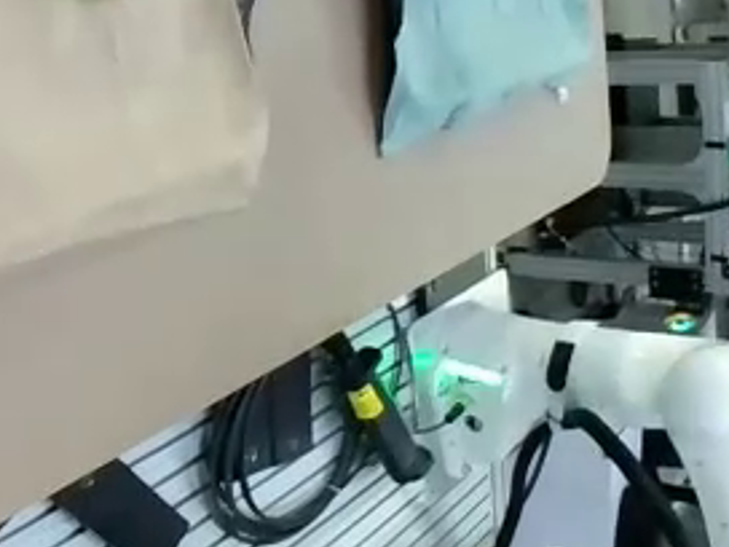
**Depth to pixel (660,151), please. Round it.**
Looks like 258 centimetres.

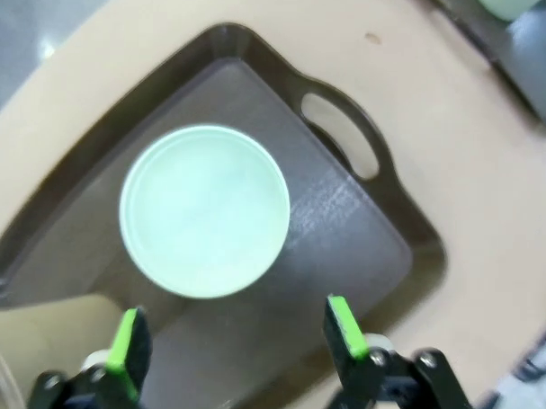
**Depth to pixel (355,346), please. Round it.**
Looks like 10 centimetres.

